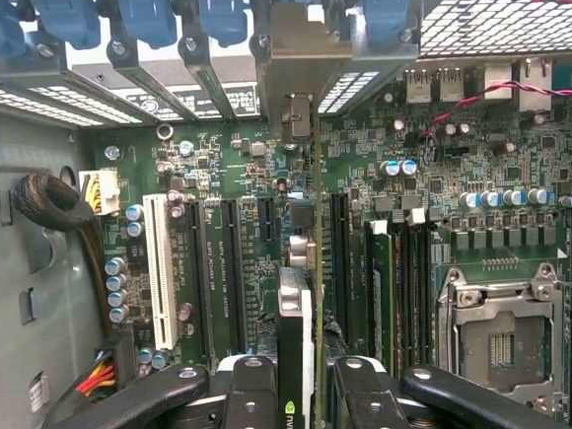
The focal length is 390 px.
<question>How long would a straight line from the spot at pixel (185, 43) to the spot at pixel (445, 2) be? Use centimeters. No need to be exact. Write numbers in words.</question>
<answer>Eight centimetres</answer>
<question>Measure the board at (426, 208) to the spot at pixel (140, 56), straight line. Use centimeters. No need to be exact. Write numbers in words. Answer 'not visible' if you can't see it.</question>
<answer>Sixteen centimetres</answer>
<question>What is the distance between the spot at pixel (255, 153) and the spot at pixel (105, 358), measured point to point? Use centimeters. No need to be exact. Write numbers in words.</question>
<answer>Thirteen centimetres</answer>
